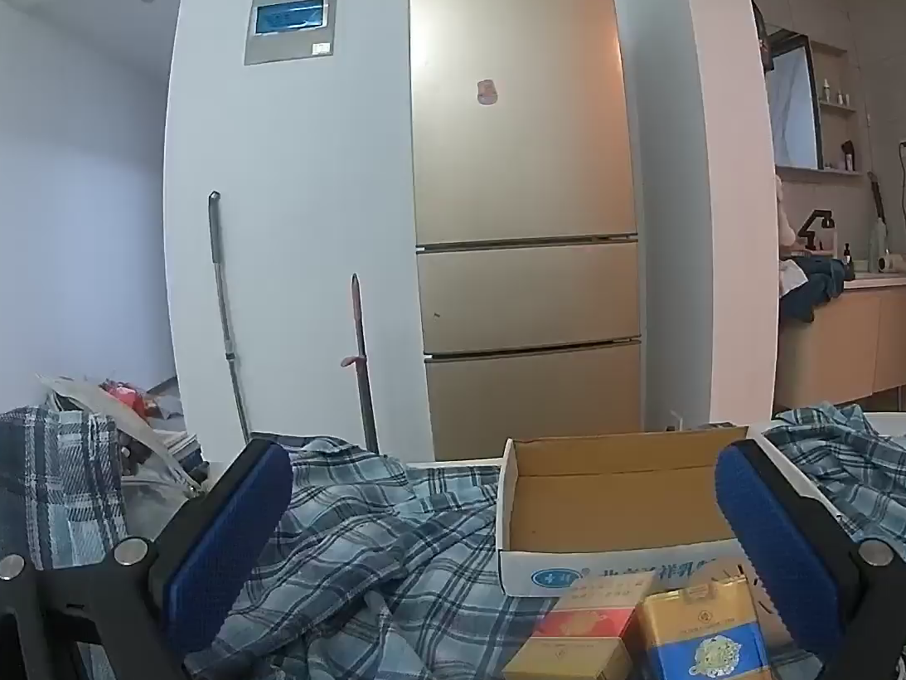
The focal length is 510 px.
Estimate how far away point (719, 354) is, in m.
1.35
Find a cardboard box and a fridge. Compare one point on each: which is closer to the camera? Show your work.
Cardboard box: at (577, 657), depth ~ 19.9 cm
Fridge: at (521, 133), depth ~ 114.5 cm
Depths: 19.9 < 114.5
Closer: cardboard box
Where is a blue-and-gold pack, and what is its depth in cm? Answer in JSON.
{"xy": [710, 676], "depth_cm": 16.7}
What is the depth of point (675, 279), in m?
1.55
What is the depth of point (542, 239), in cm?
117.4
